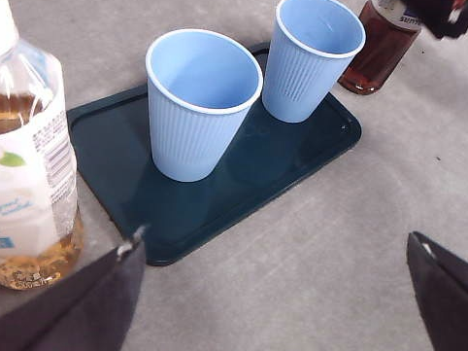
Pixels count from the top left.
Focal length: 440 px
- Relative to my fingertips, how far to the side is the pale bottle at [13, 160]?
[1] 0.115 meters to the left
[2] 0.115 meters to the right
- 1
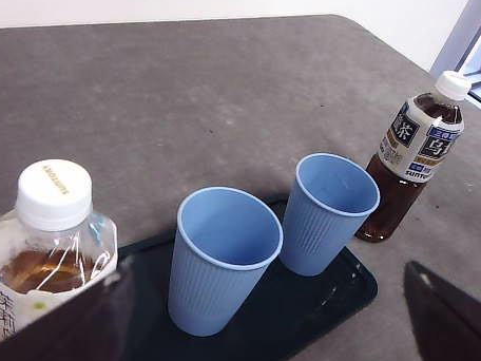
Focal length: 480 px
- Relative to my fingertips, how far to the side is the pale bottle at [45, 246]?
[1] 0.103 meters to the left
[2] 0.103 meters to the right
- 1
